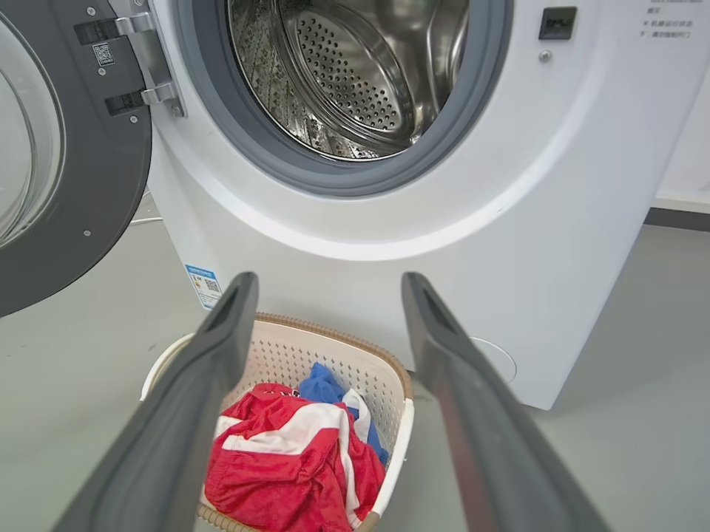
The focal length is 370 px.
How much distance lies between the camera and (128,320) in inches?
29.51

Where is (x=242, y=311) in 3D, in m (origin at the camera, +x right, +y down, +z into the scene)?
(-0.029, 0.012, 0.092)

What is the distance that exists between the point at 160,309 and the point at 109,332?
11.0 centimetres

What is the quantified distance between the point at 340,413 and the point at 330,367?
0.129 m

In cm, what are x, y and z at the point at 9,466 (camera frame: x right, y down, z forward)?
(-53.7, 31.5, 50.6)

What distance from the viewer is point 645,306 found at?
0.701m

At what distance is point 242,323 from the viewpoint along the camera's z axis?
9.2cm

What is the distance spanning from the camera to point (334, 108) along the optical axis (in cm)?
76.5

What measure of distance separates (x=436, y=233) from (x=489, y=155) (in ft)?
0.332

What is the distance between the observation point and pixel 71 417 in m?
0.572

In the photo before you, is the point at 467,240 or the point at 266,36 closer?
the point at 467,240

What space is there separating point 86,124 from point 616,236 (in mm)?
546

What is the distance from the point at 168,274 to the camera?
0.867m

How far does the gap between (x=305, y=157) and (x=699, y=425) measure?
65.3 centimetres

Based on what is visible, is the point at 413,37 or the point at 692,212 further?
the point at 692,212

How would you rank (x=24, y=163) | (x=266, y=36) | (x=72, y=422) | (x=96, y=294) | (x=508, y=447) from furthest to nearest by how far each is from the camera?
(x=96, y=294) → (x=266, y=36) → (x=72, y=422) → (x=24, y=163) → (x=508, y=447)

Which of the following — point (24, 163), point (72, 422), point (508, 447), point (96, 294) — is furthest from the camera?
point (96, 294)

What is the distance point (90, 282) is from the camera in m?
0.867

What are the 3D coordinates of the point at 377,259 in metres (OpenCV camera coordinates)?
(0.027, -0.008, 0.459)

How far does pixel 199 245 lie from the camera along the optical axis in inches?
22.91

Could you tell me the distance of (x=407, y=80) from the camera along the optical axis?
27.39 inches

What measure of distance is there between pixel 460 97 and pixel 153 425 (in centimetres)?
34.8

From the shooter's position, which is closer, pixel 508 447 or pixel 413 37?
pixel 508 447
